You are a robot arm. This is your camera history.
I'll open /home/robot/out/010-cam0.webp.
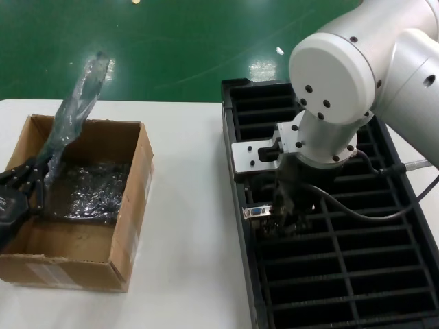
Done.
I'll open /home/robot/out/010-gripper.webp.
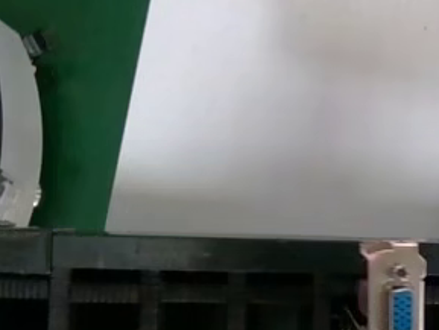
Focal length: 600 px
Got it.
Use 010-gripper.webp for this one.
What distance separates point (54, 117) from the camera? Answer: Around 1.021 m.
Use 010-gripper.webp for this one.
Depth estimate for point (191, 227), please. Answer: Roughly 0.387 m.
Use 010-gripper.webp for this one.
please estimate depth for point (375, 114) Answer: Roughly 0.384 m.
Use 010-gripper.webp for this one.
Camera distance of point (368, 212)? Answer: About 0.379 m.
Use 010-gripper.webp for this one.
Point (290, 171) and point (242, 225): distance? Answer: Roughly 0.047 m.
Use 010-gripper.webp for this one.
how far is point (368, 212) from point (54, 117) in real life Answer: They're about 0.742 m apart.
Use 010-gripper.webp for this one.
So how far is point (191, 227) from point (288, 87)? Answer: It comes to 0.109 m.
